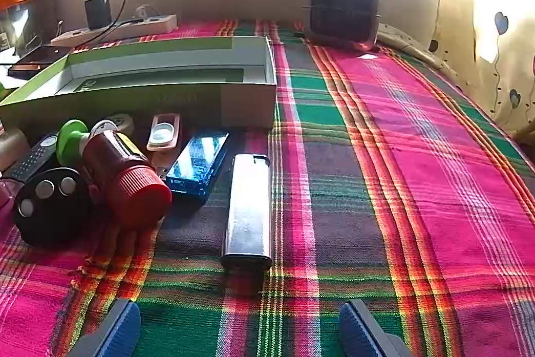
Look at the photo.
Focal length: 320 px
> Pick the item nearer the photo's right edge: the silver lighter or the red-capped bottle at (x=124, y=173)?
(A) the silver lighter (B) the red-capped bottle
A
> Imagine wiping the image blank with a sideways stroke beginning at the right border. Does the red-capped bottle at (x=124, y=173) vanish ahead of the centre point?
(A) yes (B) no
B
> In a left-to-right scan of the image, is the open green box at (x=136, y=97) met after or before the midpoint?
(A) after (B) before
B
